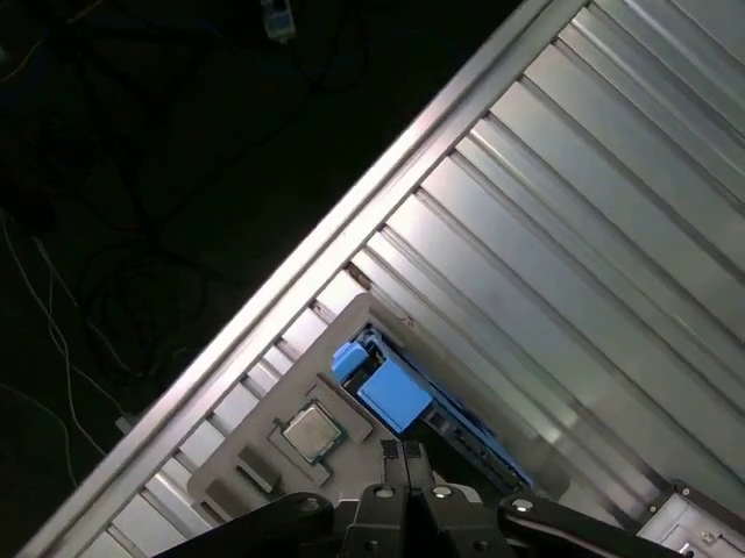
Tell me the width of the processor chip at (311, 433) in the real world. [centimeters] Tell me briefly. Answer: Around 3.5 cm, I'd say.
From this vantage point, how far off is the processor chip at (311, 433)? [centimeters] Tell me briefly. Answer: Close to 33.4 cm.
